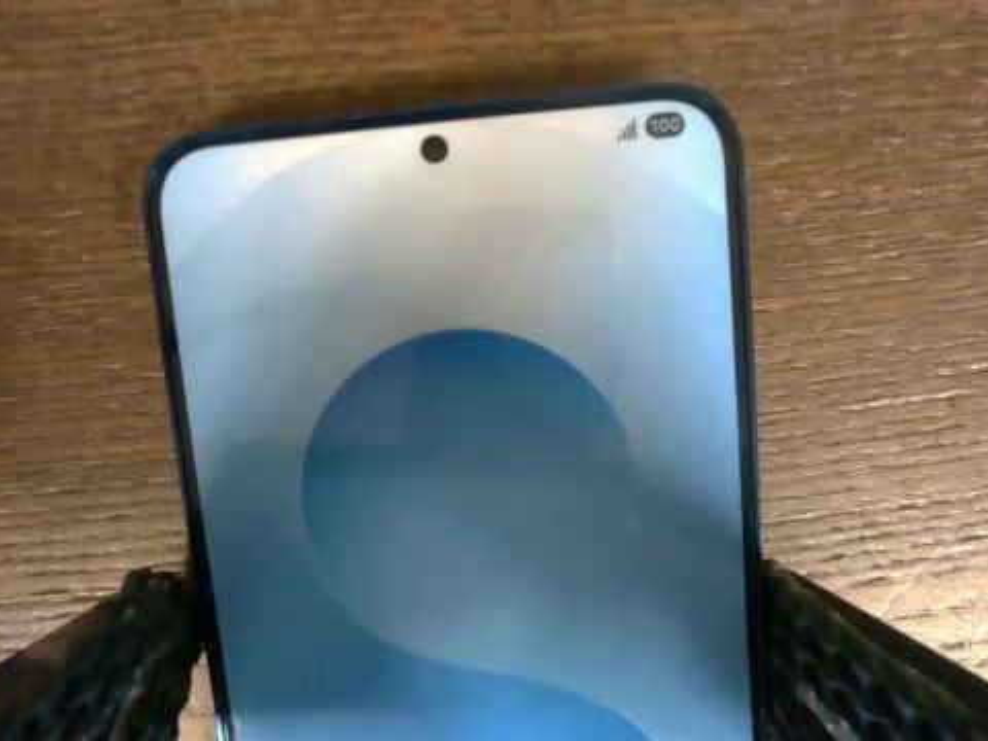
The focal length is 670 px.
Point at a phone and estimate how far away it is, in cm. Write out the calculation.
Location: (451, 274)
Opposite edges: (176, 433), (752, 409)
Apparent size = sqrt((752 - 176)^2 + (433 - 409)^2) = 576 px
Physical size: about 7.1 cm
Distance from the camera = focal length * physical size / apparent size = 670 * 7.1 / 576 = 8.3 cm
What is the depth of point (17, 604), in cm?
10.1
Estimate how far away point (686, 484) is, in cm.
8.3
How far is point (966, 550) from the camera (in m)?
0.099
